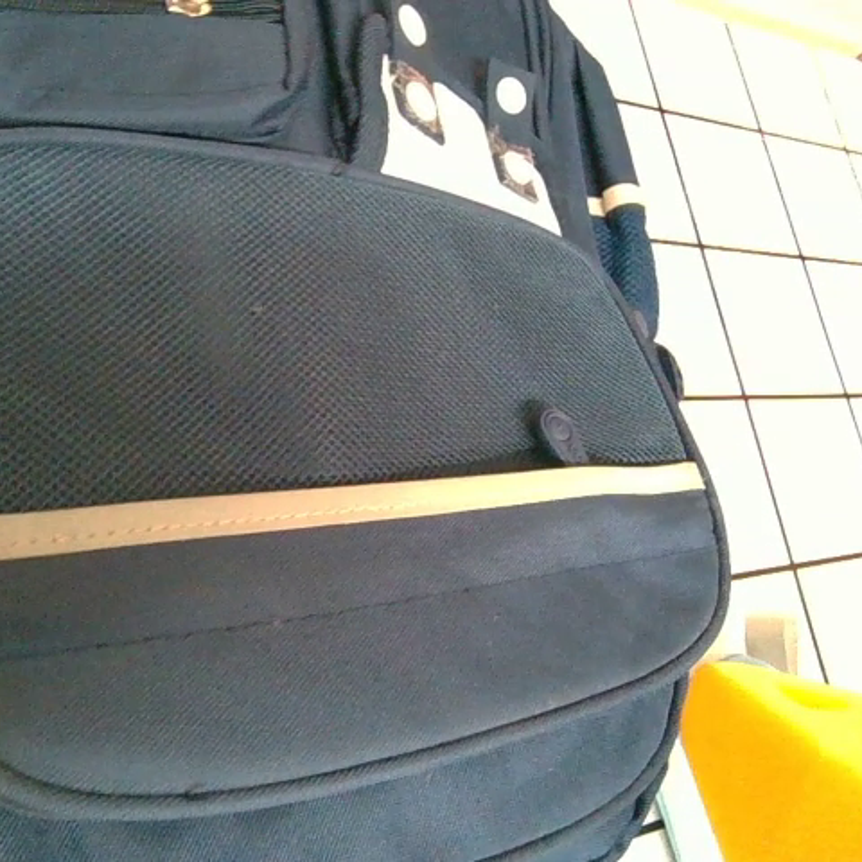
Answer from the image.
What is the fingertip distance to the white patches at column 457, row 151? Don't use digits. Eight inches.
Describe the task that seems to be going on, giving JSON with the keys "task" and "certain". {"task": "possibly inspecting or handling a dark fabric bag", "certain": false}
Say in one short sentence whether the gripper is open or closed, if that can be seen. I can't tell, because no jaws are clearly visible in the photo.
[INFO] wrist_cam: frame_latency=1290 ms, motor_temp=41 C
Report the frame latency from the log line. 1290 ms
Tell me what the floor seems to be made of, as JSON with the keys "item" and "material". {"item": "floor", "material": "tile"}
